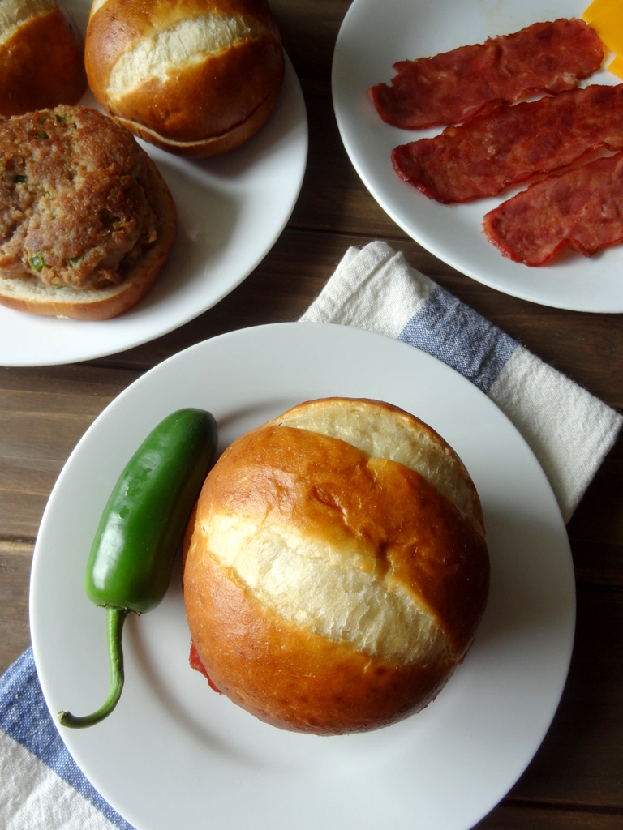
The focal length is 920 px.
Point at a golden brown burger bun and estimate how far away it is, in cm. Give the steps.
Location: (336, 567)
Edge pixels: (298, 729), (373, 401)
Span in the image = sqrt((373 - 298)^2 + (729 - 401)^2) = 336 px
Real span ≈ 10.5 cm
Distance from the camera = focal length * real span / span in the image = 920 * 10.5 / 336 = 28.8 cm
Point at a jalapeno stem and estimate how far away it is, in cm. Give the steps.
Location: (114, 674)
Edge pixels: (83, 728), (127, 610)
Span in the image = sqrt((127 - 83)^2 + (728 - 610)^2) = 126 px
Real span ≈ 4.3 cm
Distance from the camera = focal length * real span / span in the image = 920 * 4.3 / 126 = 31.4 cm
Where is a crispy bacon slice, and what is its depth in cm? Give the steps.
Location: (488, 74)
Edge pixels: (375, 106), (599, 43)
Span in the image = sqrt((599 - 375)^2 + (106 - 43)^2) = 233 px
Real span ≈ 10.8 cm
Distance from the camera = focal length * real span / span in the image = 920 * 10.8 / 233 = 42.6 cm
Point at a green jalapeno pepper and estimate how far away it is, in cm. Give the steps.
Location: (145, 531)
Edge pixels: (75, 728), (187, 409)
Span in the image = sqrt((187 - 75)^2 + (728 - 409)^2) = 338 px
Real span ≈ 12.2 cm
Distance from the camera = focal length * real span / span in the image = 920 * 12.2 / 338 = 33.2 cm
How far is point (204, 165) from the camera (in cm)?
40.0
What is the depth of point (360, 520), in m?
0.283
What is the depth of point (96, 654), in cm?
33.4
